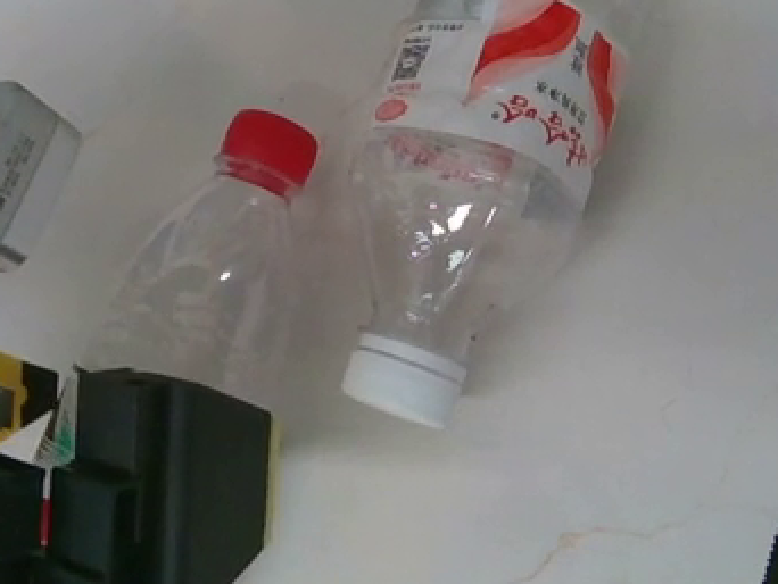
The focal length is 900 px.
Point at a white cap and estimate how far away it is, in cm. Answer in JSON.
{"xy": [408, 382], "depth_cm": 23.9}
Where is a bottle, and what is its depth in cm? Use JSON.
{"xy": [481, 151], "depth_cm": 23.1}
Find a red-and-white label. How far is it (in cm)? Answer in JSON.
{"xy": [506, 64], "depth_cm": 23.6}
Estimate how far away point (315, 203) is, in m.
0.33
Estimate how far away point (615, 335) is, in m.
0.26
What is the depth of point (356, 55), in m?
0.34
